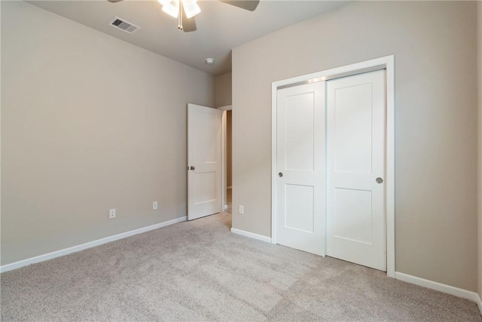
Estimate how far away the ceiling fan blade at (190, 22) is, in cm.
203.7
